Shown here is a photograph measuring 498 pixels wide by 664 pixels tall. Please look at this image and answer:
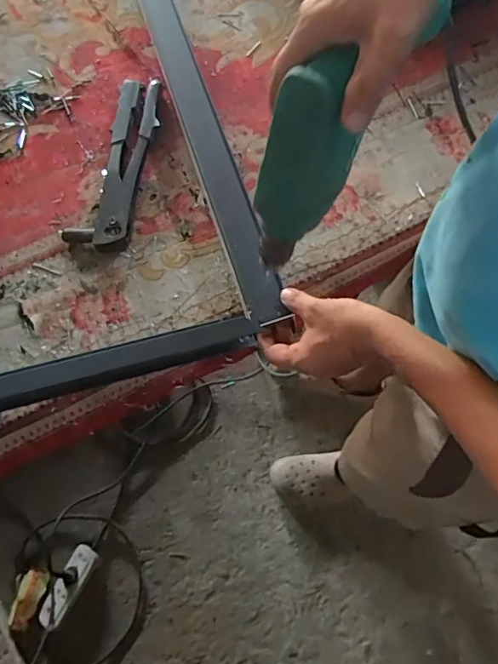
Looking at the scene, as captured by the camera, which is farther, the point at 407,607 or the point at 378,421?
the point at 407,607

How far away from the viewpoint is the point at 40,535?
115.4 cm

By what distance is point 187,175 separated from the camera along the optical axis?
601mm

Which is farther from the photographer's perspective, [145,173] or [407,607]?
[407,607]

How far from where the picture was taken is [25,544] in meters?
1.15

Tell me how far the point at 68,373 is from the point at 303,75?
32.2 centimetres

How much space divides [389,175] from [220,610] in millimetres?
1000

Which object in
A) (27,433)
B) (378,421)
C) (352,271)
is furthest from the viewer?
(378,421)

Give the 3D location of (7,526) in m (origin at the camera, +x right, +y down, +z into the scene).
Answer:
(-0.526, 0.407, 1.138)

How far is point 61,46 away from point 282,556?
1.12 metres

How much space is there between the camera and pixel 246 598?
3.922ft

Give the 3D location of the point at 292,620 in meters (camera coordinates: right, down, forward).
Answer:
(0.088, 0.593, 1.184)

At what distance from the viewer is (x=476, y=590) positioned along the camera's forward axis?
1193 millimetres

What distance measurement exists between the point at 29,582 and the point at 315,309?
995 mm

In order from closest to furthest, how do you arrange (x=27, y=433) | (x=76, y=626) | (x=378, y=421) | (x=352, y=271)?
(x=27, y=433), (x=352, y=271), (x=378, y=421), (x=76, y=626)

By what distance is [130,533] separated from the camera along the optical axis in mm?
1201

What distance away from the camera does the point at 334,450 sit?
1257mm

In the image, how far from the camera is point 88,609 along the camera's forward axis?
1144mm

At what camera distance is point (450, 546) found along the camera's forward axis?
3.991 ft

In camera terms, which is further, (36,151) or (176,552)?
(176,552)

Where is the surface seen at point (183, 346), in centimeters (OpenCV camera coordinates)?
(-6.3, 1.0, 47.1)

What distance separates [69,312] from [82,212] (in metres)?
0.13

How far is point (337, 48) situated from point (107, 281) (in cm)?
36.4
